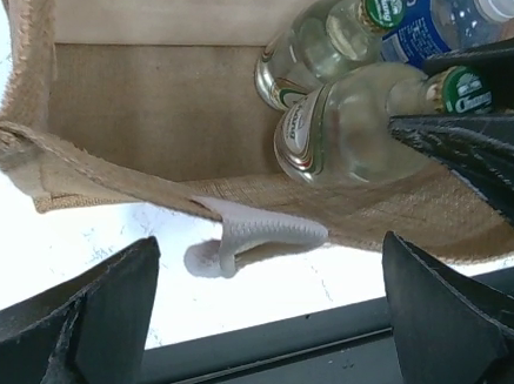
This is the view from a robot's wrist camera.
1. Can you tell me the distance from the gripper's fingers to the Pocari Sweat bottle at pixel (456, 12)?
0.217 metres.
2. Is the canvas bag at pixel (142, 9) on the gripper's right or left side?
Left.
